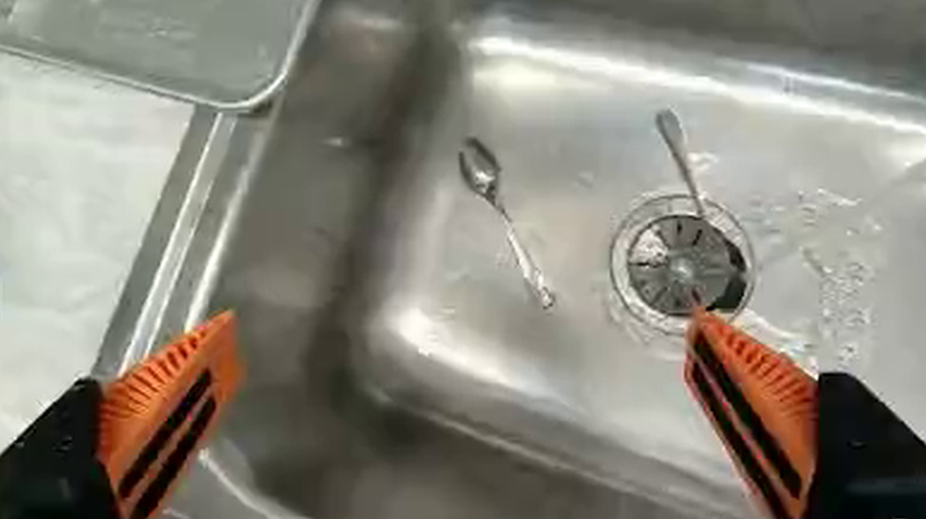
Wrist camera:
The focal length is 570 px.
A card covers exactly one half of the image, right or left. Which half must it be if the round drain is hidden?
right
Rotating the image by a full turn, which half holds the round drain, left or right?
right
